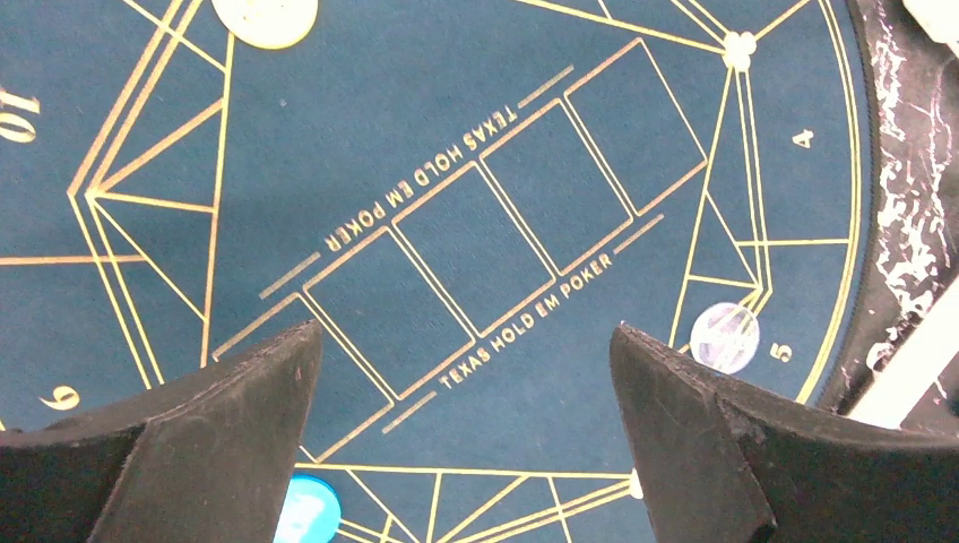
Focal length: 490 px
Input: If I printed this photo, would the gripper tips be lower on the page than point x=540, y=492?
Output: no
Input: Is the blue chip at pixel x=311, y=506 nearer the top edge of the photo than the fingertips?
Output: no
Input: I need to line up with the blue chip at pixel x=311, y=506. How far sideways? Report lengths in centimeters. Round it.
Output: 9 centimeters left
